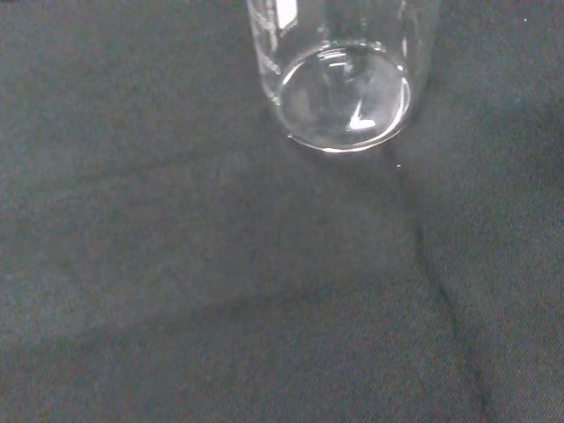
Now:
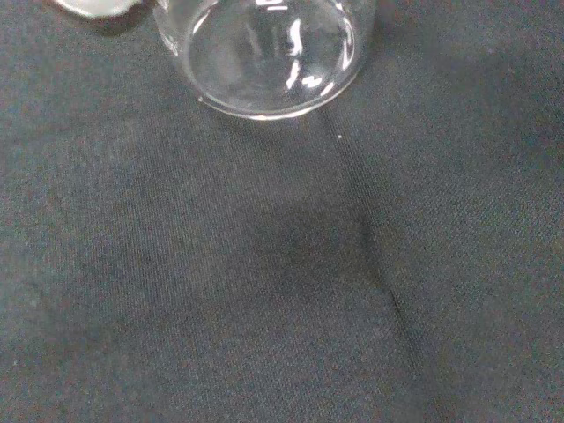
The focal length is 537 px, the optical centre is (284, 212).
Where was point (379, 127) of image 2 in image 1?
[429, 159]
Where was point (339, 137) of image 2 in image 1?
[398, 166]
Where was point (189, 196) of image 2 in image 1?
[282, 210]
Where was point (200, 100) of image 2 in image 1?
[289, 136]
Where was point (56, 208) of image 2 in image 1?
[184, 218]
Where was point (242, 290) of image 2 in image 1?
[326, 280]
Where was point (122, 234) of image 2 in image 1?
[233, 238]
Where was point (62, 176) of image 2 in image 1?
[186, 194]
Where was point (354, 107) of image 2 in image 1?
[409, 144]
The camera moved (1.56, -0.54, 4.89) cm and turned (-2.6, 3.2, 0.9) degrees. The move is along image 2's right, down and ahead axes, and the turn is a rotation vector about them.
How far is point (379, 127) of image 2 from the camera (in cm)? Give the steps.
Match in image 1: (429, 159)
Lens distortion: small
With the camera's turn undone = (429, 159) rotated by (2.6, -3.2, -0.9) degrees = (397, 133)
Parallax in x = 397 − 379 = 18 px
Pixels from centre = 397 − 284 = 113 px
Depth = (focal length × move right − pixels from centre × move ahead) ÷ parallax = (537 × 1.56 − 113 × 4.89) ÷ 18 = (837.72 − 552.57) ÷ 18 = 285.15 ÷ 18 = 15.8 cm
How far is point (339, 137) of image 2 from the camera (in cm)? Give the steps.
Match in image 1: (398, 166)
Lens distortion: small
With the camera's turn undone = (398, 166) rotated by (2.6, -3.2, -0.9) degrees = (367, 140)
Parallax in x = 367 − 339 = 28 px
Pixels from centre = 367 − 284 = 83 px
Depth = (focal length × move right − pixels from centre × move ahead) ÷ parallax = (537 × 1.56 − 83 × 4.89) ÷ 28 = (837.72 − 405.87) ÷ 28 = 431.85 ÷ 28 = 15.4 cm
